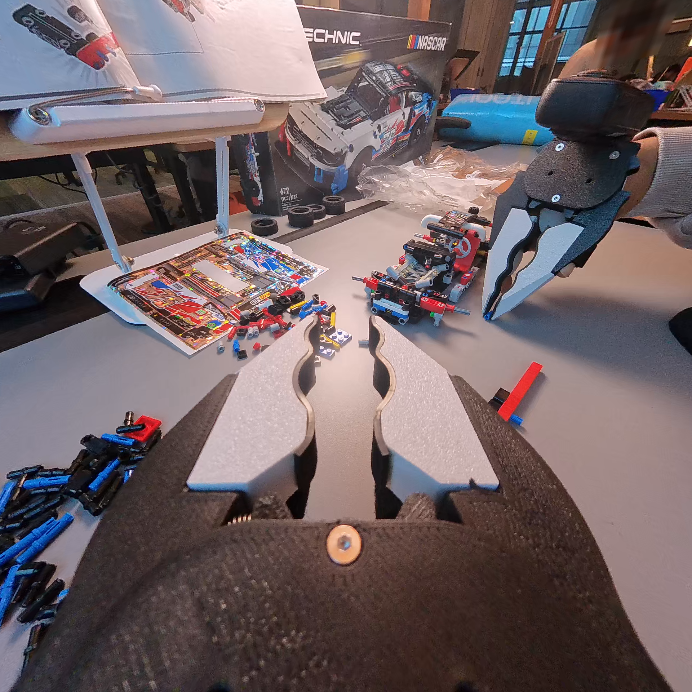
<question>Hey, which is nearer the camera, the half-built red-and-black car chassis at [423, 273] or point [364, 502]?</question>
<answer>Point [364, 502].</answer>
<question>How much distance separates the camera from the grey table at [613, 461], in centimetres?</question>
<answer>19 centimetres.</answer>
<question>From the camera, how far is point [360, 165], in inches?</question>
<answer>22 inches.</answer>
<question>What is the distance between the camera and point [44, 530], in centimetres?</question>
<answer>15 centimetres.</answer>
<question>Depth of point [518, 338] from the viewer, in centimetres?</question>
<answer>28 centimetres.</answer>
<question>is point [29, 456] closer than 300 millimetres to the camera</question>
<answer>Yes.</answer>
